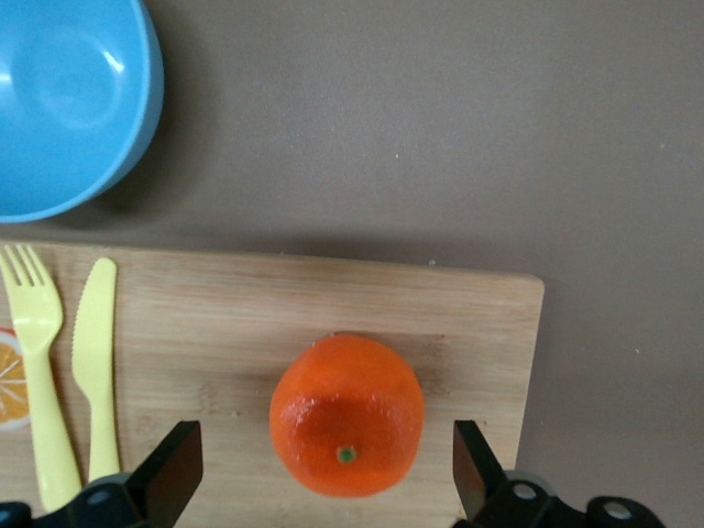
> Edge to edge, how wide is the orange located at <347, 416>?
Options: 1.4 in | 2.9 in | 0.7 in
2.9 in
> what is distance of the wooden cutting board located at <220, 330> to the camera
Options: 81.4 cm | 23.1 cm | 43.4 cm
23.1 cm
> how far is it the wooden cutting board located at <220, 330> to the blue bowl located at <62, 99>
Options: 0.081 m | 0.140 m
0.140 m
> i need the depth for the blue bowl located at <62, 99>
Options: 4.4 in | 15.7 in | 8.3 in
8.3 in
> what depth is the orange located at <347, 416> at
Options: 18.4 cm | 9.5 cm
18.4 cm
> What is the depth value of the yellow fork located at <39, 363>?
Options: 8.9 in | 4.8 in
8.9 in
